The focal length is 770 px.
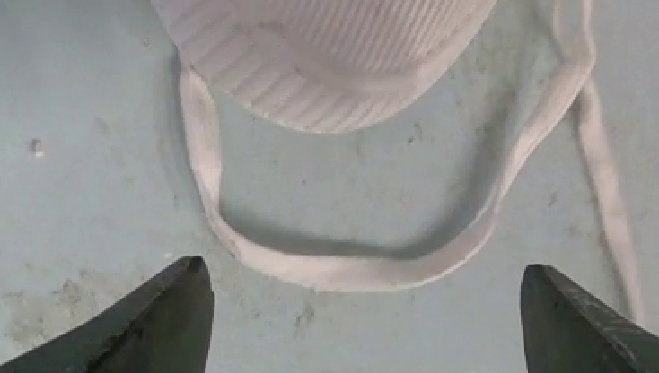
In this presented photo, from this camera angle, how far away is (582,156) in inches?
9.51

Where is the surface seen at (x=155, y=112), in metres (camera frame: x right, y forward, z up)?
(-0.043, 0.194, 0.018)

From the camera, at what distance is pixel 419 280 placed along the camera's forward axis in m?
0.224

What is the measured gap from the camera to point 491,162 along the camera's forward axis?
0.754ft

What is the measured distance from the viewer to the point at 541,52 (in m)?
0.233

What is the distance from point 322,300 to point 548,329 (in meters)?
0.097

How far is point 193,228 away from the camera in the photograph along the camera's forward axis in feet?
0.655

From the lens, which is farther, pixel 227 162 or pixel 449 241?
pixel 449 241

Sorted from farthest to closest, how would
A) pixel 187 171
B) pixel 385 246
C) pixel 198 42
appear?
pixel 385 246 > pixel 187 171 > pixel 198 42

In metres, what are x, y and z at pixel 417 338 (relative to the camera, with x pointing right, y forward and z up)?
(0.026, 0.225, -0.044)

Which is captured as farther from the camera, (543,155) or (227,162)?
(543,155)

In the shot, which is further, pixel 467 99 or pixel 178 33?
pixel 467 99

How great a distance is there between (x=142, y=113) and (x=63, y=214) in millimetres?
31

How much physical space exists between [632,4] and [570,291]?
154 mm

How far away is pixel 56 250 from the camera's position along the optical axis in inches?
7.42

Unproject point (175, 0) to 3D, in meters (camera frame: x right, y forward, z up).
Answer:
(-0.033, 0.170, 0.040)

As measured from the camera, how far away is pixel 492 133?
0.229 m

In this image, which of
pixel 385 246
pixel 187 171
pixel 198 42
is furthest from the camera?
pixel 385 246

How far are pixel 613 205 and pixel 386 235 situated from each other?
82 millimetres

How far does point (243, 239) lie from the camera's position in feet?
0.670

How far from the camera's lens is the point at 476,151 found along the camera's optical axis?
0.227 metres

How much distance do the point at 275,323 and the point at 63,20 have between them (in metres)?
0.093

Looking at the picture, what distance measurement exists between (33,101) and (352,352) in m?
0.107
